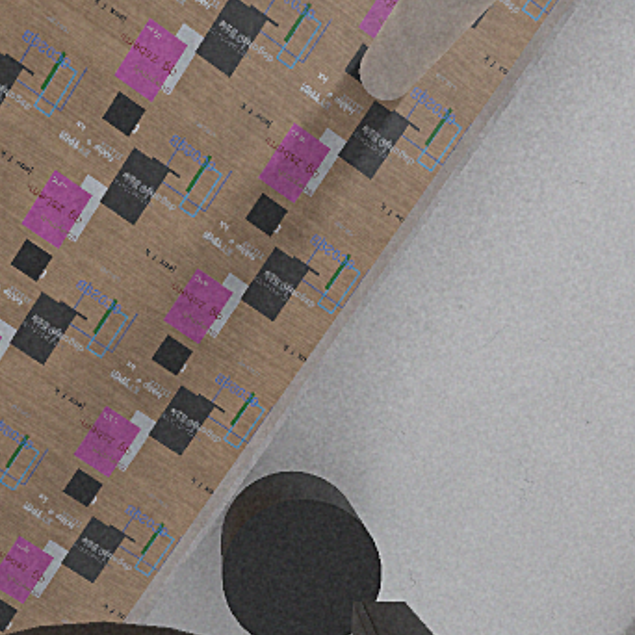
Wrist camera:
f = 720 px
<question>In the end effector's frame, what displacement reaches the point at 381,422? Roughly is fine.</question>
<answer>67 mm right, 16 mm up, 126 mm forward</answer>
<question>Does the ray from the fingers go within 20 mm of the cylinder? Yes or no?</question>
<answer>No</answer>
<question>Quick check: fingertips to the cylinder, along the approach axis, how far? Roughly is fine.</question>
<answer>~90 mm</answer>
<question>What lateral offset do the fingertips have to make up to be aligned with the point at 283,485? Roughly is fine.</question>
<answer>31 mm right</answer>
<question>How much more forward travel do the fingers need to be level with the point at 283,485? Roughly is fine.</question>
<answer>~107 mm</answer>
